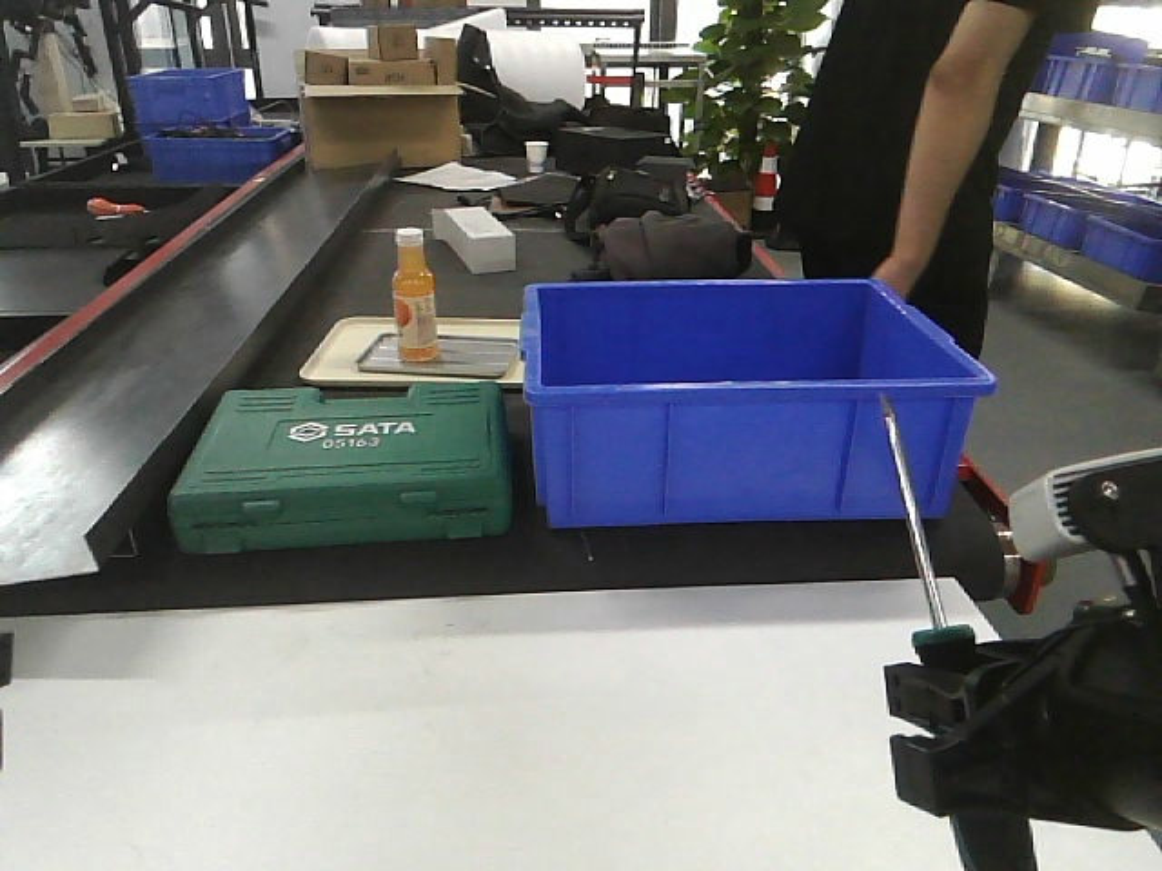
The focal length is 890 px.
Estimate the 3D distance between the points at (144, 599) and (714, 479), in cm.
60.5
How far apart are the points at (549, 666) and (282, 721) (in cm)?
24.1
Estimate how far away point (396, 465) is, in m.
0.959
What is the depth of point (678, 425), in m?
0.917
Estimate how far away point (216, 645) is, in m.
0.874
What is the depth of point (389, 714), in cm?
78.7
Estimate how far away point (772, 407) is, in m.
0.902
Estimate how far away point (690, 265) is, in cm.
159.0
